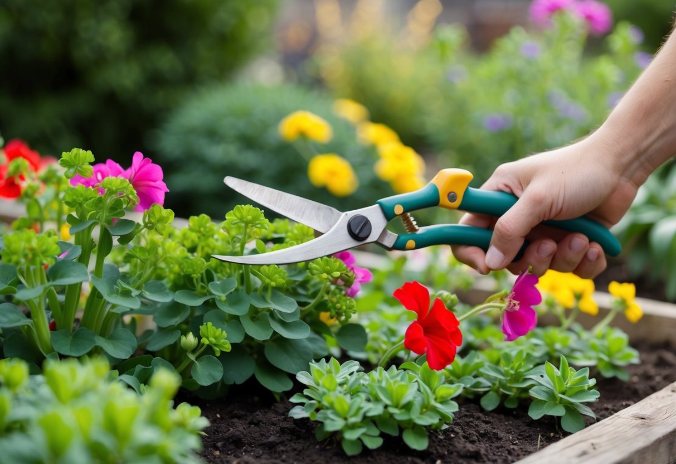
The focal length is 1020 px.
### I'm curious how long the leafy plant clump seen at (374, 402) is. Give it in millimeters.
88 mm

### distance from the teal handle seen at (567, 225) to the leafy plant clump seen at (374, 402) (millimeters)?
189 mm

### Camera-to-pruning shears range (millimeters)?
603 mm

### From this vantage point, how far off is the teal handle seen at (567, 225) (millimeters)?
641 mm

### What is the distance between the camera and the steel blade seen at (325, 241) (millimeters)?
579 mm

### Please, the length of the steel blade seen at (325, 241) (millimeters)?
101 mm

